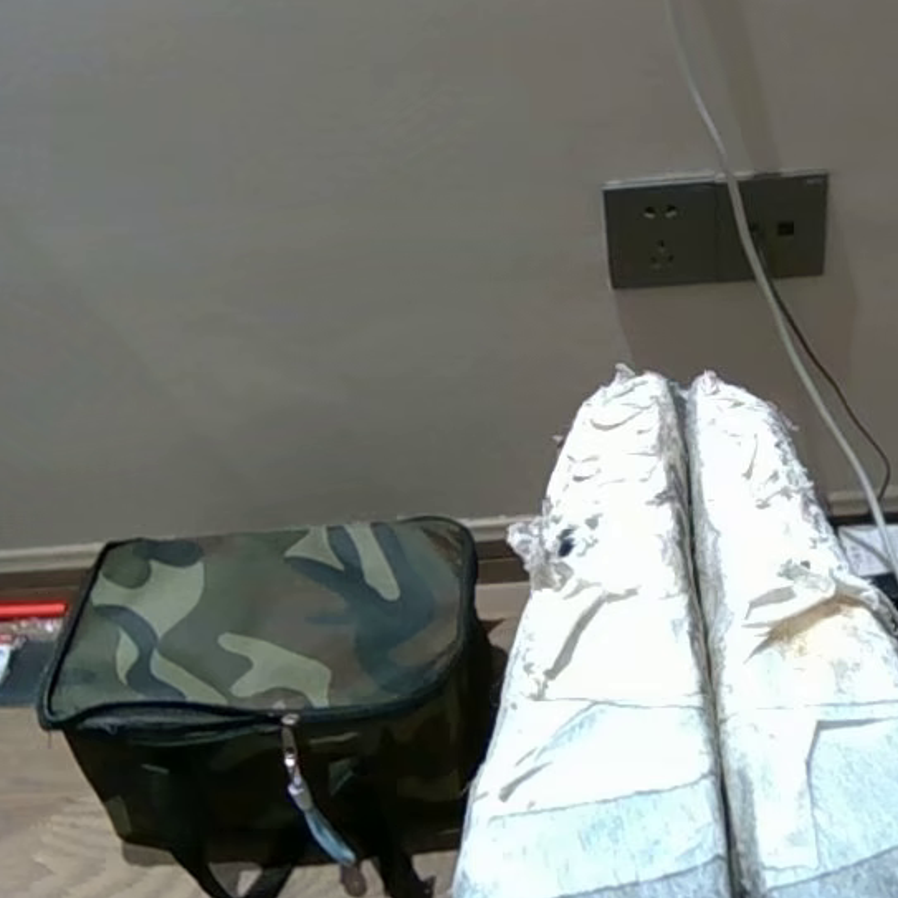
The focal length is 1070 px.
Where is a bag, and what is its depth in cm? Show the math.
Location: (270, 683)
Edges: (256, 532), (282, 885)
Span in the image = √((282 − 256)² + (885 − 532)²) = 354 px
True span ≈ 27.9 cm
Depth = focal length × true span ÷ span in the image = 1070 × 27.9 ÷ 354 = 84.3 cm
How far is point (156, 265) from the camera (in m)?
0.86
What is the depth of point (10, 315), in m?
0.89
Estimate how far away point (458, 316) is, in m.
0.89
